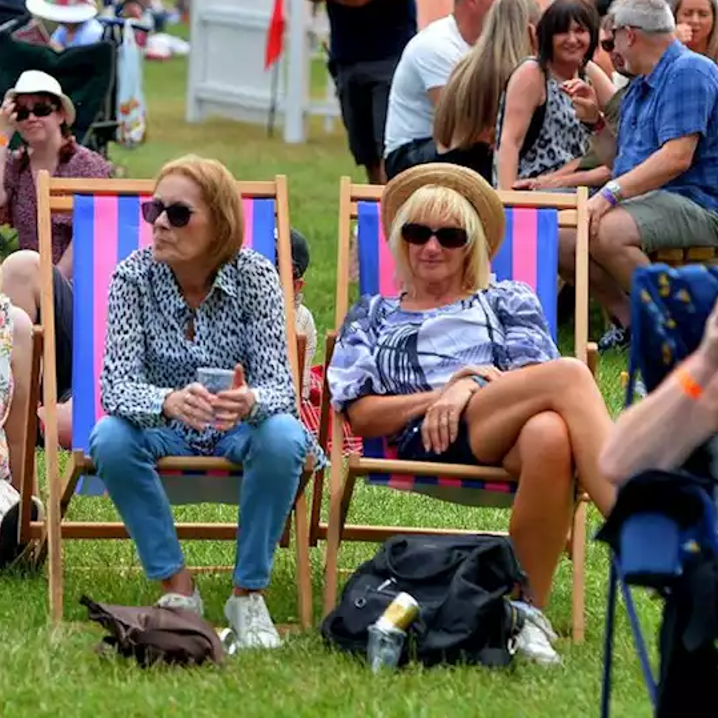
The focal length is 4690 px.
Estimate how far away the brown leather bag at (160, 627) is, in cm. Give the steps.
Edge pixels: (92, 621), (220, 639)
True size: about 27.3 cm
Size in pixels = sqrt((220 - 92)^2 + (639 - 621)^2) = 129 px
Distance from the camera = focal length * true size / size in pixels = 4690 * 27.3 / 129 = 992.5 cm
